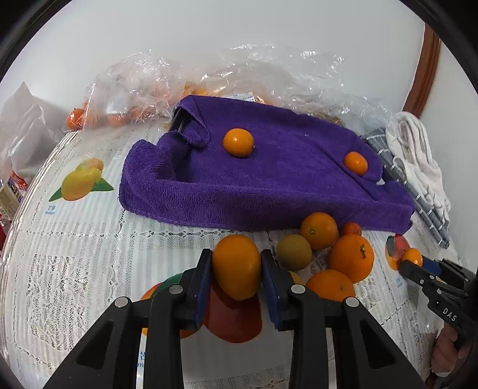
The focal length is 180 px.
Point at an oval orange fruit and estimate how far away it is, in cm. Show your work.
Pixel: (238, 142)
Endpoints: (224, 135), (252, 149)
Apparent span = √((252 - 224)² + (149 - 135)²) = 31 px
Actual span ≈ 3.4 cm
Depth = focal length × actual span / apparent span = 180 × 3.4 / 31 = 19.7 cm
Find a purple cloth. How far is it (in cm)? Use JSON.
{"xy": [188, 162], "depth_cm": 17.9}
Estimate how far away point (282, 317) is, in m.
0.06
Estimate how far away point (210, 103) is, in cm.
24.7
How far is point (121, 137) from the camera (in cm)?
20.4
